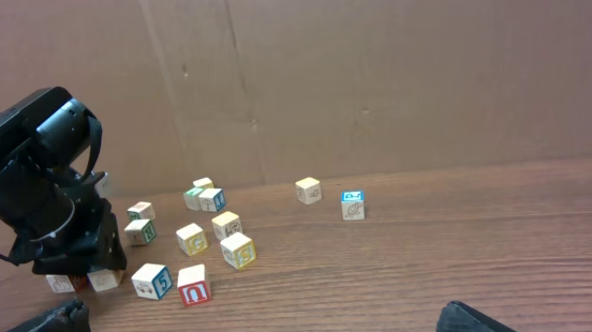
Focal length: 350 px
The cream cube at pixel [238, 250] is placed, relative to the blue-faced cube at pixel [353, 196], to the left in this shot.
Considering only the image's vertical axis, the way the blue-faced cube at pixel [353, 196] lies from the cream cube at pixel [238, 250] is up.
